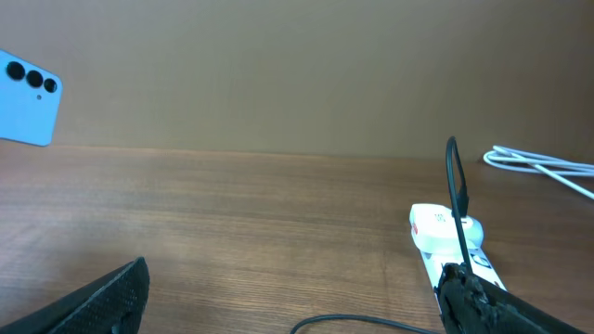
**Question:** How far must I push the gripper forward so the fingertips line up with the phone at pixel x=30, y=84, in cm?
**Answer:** 19.0 centimeters

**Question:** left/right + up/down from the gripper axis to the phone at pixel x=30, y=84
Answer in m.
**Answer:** 0.229 meters to the left, then 0.028 meters up

